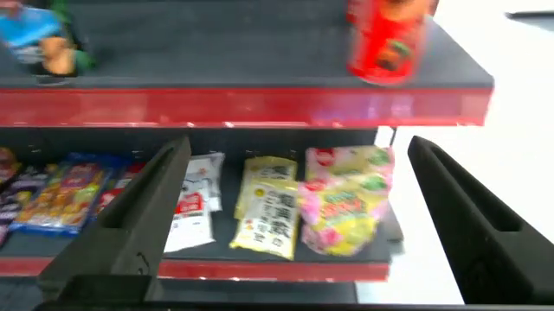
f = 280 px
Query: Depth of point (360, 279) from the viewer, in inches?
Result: 23.7 inches
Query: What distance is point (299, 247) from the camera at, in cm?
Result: 60.8 centimetres
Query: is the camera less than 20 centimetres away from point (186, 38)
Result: No
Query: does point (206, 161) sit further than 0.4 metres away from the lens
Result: Yes
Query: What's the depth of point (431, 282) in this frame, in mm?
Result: 1106 millimetres
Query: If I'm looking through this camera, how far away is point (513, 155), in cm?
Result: 155.6 centimetres
